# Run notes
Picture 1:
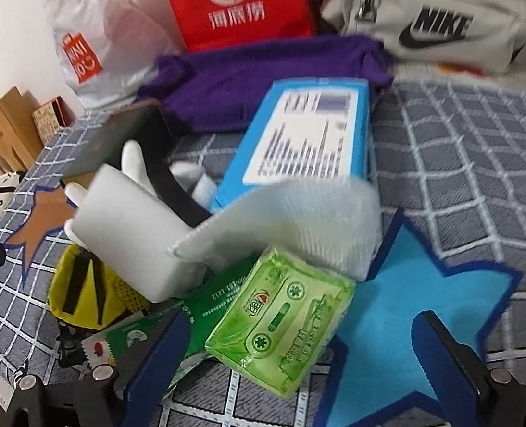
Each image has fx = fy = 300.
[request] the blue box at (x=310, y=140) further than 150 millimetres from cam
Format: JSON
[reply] {"answer": true}
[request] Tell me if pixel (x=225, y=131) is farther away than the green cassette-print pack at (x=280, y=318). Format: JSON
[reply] {"answer": true}
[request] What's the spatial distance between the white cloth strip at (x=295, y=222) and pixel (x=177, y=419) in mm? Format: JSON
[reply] {"answer_mm": 142}
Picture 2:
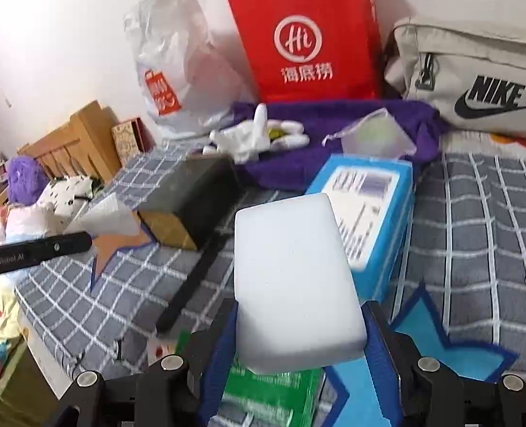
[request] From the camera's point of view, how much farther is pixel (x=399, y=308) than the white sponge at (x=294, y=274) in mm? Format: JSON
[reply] {"answer_mm": 104}
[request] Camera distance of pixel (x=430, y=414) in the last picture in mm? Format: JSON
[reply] {"answer_mm": 48}
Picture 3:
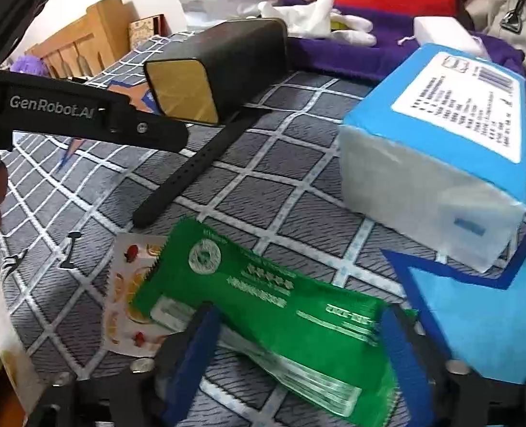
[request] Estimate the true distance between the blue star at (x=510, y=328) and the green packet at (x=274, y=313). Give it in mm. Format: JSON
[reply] {"answer_mm": 110}
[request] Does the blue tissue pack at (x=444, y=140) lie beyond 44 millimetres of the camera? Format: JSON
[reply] {"answer": true}
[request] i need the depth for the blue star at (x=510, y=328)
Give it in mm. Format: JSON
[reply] {"answer_mm": 92}
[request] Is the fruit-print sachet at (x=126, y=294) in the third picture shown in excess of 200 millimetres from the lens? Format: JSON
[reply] {"answer": false}
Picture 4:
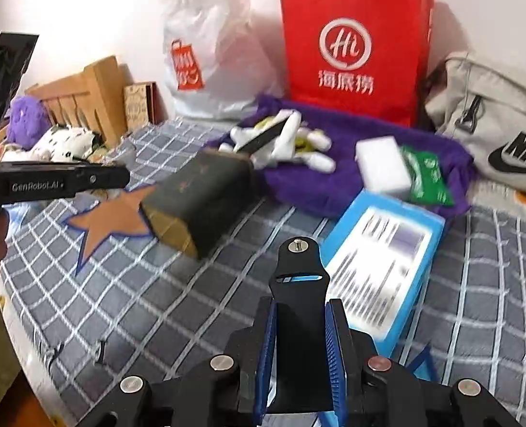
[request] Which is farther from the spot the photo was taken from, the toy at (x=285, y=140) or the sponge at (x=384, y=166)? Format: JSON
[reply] {"answer": "toy"}
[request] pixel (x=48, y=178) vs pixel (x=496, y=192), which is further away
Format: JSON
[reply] {"answer": "pixel (x=496, y=192)"}
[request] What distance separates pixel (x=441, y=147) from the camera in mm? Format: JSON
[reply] {"answer_mm": 370}
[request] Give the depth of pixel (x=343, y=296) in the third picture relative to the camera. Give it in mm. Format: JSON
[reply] {"answer_mm": 116}
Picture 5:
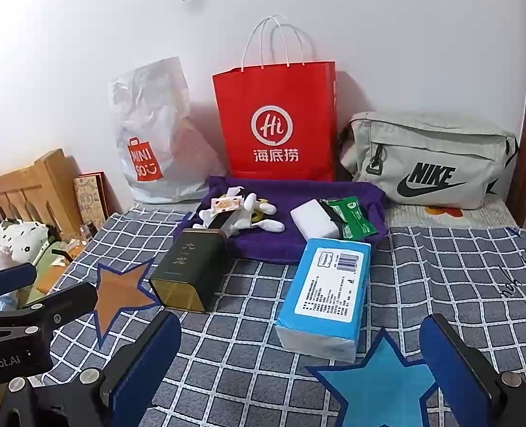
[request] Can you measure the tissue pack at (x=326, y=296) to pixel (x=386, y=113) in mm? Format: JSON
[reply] {"answer_mm": 383}
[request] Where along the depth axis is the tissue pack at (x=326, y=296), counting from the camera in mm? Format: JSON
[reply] {"answer_mm": 320}
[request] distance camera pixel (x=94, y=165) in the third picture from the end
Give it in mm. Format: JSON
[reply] {"answer_mm": 230}
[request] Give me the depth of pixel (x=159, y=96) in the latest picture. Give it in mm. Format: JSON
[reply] {"answer_mm": 529}
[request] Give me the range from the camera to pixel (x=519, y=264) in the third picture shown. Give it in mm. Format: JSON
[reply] {"answer_mm": 111}
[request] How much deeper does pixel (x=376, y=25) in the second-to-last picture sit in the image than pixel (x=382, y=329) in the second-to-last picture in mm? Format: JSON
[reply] {"answer_mm": 169}
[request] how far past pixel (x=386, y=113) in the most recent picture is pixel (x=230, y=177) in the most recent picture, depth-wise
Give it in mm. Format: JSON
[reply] {"answer_mm": 144}
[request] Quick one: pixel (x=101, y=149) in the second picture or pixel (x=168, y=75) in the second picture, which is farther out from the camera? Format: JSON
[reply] {"answer": "pixel (x=101, y=149) in the second picture"}
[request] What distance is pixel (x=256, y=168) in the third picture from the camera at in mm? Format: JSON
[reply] {"answer_mm": 189}
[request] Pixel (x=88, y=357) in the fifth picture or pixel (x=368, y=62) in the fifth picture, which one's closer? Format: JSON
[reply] {"answer": "pixel (x=88, y=357) in the fifth picture"}
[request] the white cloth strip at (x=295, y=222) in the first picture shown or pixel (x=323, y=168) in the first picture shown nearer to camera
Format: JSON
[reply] {"answer": "white cloth strip at (x=295, y=222) in the first picture shown"}
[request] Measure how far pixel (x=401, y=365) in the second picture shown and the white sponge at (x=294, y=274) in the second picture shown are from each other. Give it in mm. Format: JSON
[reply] {"answer_mm": 52}
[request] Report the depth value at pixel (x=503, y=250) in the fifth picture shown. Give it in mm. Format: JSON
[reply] {"answer_mm": 390}
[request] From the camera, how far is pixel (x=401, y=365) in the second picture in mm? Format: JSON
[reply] {"answer_mm": 67}
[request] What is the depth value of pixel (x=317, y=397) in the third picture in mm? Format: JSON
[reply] {"answer_mm": 97}
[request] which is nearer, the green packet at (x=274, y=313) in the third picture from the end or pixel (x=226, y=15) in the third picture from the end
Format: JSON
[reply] {"answer": "green packet at (x=274, y=313) in the third picture from the end"}
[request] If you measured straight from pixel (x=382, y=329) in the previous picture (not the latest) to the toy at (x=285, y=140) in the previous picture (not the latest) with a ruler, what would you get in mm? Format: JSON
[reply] {"answer_mm": 286}
